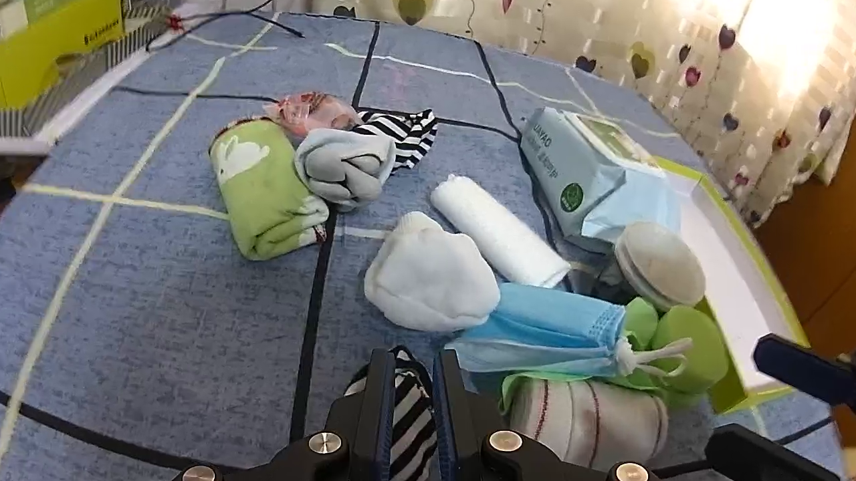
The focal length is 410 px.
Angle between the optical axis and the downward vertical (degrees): 46
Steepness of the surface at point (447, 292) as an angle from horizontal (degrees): 43
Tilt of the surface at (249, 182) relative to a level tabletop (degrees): 24
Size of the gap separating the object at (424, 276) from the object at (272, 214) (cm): 4
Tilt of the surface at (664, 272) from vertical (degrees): 88
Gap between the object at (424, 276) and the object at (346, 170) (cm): 2
